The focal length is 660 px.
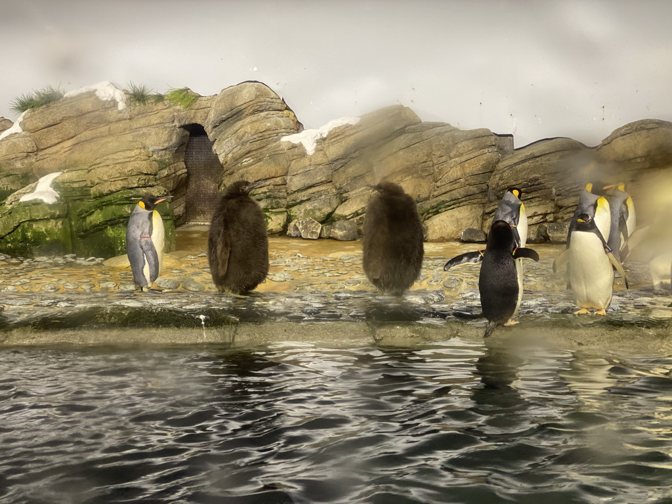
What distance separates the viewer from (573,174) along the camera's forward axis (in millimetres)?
10117

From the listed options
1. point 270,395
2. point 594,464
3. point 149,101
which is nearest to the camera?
point 594,464

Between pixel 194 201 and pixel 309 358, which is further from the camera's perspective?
pixel 194 201

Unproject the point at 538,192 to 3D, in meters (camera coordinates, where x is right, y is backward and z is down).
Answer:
(3.10, -10.12, -0.91)

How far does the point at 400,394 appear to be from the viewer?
119 inches

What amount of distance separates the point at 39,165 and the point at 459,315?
8911 mm

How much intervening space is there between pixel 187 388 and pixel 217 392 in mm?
158

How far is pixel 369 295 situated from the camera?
5.62 metres

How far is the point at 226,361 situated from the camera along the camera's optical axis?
3.68 m

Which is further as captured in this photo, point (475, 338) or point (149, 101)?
point (149, 101)

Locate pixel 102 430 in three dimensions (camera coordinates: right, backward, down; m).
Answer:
(-0.91, -2.58, 0.70)

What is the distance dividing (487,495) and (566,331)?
230 centimetres

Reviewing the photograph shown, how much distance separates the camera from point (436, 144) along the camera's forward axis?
429 inches

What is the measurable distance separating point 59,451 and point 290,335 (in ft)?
6.36

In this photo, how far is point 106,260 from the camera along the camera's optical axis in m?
7.94

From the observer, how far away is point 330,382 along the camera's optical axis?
10.6 ft

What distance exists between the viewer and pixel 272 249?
29.6ft

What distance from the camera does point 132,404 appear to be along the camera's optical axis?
291 centimetres

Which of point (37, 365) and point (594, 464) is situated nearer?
point (594, 464)

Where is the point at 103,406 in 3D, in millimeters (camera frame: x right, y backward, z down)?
(-1014, -2877, 674)

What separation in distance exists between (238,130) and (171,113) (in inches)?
55.2

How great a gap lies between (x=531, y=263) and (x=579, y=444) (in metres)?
5.28

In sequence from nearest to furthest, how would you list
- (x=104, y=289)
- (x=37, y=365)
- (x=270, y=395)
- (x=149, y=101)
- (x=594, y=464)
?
1. (x=594, y=464)
2. (x=270, y=395)
3. (x=37, y=365)
4. (x=104, y=289)
5. (x=149, y=101)
